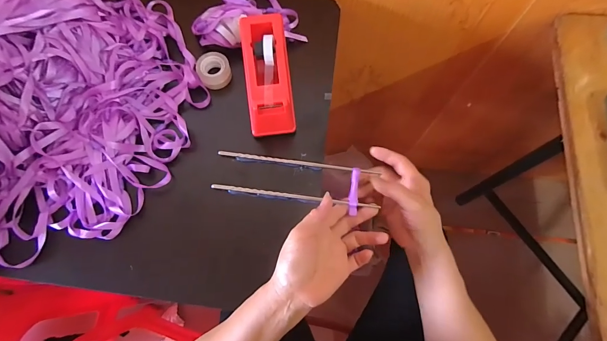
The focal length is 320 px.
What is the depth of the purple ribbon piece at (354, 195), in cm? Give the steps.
Edge pixels: (355, 167), (351, 216)
Real size ≈ 6.4 cm
Size in pixels = √((355 - 351)² + (216 - 167)²) = 49 px
Depth = focal length × real size / size in pixels = 320 × 6.4 / 49 = 41.8 cm
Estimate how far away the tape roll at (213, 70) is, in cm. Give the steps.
Edge pixels: (214, 51), (214, 90)
Real size ≈ 5.8 cm
Size in pixels = 90 - 51 = 39 px
Depth = focal length × real size / size in pixels = 320 × 5.8 / 39 = 47.6 cm
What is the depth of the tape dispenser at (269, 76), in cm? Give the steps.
Edge pixels: (260, 14), (274, 135)
Real size ≈ 16.7 cm
Size in pixels = √((274 - 260)² + (135 - 14)²) = 122 px
Depth = focal length × real size / size in pixels = 320 × 16.7 / 122 = 43.8 cm
